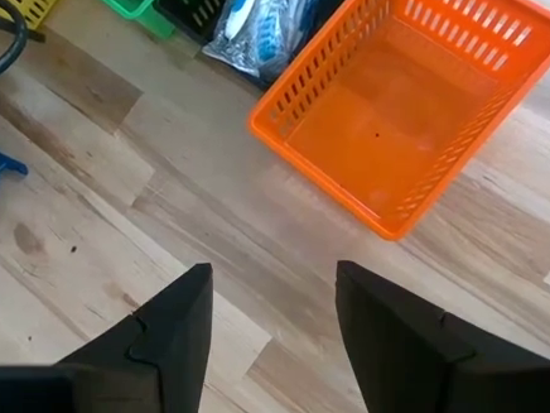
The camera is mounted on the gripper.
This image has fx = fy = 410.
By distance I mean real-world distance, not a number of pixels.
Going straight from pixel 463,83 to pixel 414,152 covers 0.057 metres.
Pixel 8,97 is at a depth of 0.338 metres.
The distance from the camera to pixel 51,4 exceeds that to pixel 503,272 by 0.066 metres.
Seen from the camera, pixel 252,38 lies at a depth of 0.259 metres.
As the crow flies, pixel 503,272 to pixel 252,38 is 0.219 metres.
